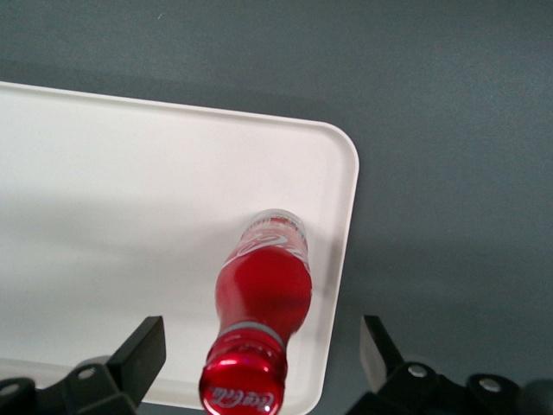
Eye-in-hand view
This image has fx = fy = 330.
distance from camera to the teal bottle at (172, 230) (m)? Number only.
Not found
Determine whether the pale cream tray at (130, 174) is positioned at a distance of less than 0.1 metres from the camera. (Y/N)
N
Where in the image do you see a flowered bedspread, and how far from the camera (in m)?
Not in view
